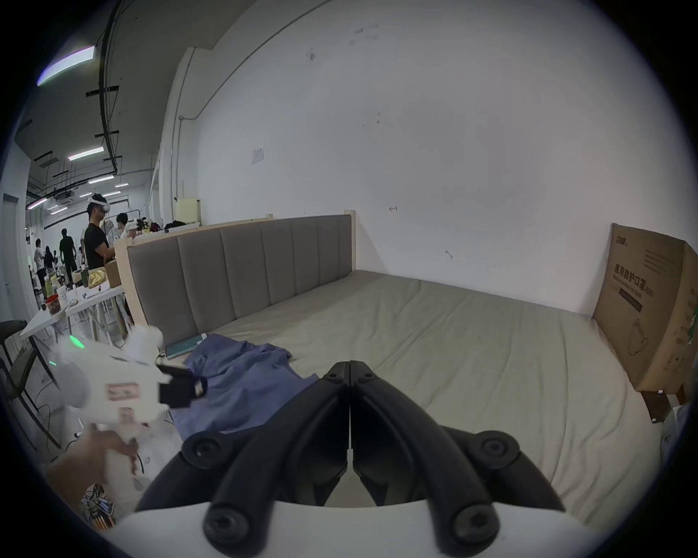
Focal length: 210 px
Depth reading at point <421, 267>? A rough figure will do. About 110 centimetres.
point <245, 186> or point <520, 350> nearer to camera Point <520, 350>.
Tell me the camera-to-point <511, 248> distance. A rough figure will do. About 79 centimetres.
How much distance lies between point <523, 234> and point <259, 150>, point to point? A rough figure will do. About 217 centimetres.
